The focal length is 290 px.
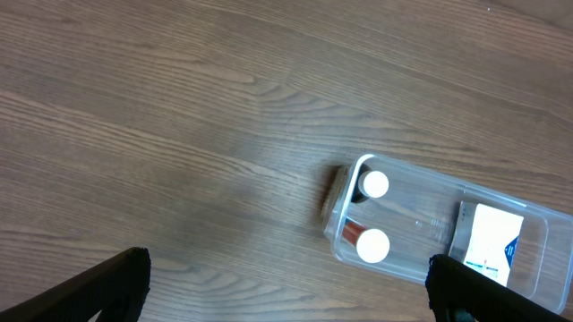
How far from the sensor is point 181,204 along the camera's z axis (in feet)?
1.315

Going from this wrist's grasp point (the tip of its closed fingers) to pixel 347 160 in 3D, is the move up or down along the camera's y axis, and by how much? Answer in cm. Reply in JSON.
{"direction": "up", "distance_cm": 3.6}

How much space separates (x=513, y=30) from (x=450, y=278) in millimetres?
589

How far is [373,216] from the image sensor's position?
0.439 m

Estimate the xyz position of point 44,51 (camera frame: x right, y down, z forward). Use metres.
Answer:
(-0.328, -0.149, 0.387)

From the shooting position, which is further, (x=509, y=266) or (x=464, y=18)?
(x=464, y=18)

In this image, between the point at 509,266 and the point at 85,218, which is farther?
the point at 509,266

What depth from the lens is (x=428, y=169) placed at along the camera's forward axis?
1.495 ft

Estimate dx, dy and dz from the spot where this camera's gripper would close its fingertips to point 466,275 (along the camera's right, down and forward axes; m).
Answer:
(0.048, -0.003, -0.019)

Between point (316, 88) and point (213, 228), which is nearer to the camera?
point (213, 228)

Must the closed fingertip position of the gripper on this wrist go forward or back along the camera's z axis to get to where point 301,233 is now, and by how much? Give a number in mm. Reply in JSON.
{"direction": "forward", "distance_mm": 327}

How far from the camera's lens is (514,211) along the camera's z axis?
47.4 centimetres

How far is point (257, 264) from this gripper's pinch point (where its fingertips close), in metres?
0.338

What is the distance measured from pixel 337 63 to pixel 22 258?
505mm

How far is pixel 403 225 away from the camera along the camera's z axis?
1.461ft

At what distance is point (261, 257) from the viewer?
41.3 cm

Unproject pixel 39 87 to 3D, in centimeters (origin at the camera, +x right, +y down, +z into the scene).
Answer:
(-33.2, -10.0, 38.4)

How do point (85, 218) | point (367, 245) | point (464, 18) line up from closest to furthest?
point (367, 245) → point (85, 218) → point (464, 18)

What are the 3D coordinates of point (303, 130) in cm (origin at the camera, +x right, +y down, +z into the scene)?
(2.2, -4.7, 43.1)

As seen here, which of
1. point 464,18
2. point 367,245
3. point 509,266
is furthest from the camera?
point 464,18

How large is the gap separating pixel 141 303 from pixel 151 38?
0.412 meters

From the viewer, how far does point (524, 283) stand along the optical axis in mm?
469

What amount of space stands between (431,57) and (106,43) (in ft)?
1.600

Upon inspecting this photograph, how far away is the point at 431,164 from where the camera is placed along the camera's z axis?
45.7 centimetres

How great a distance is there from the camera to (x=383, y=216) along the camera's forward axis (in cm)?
44.1

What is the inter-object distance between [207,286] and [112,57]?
34.3 centimetres

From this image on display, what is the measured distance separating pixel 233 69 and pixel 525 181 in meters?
0.508
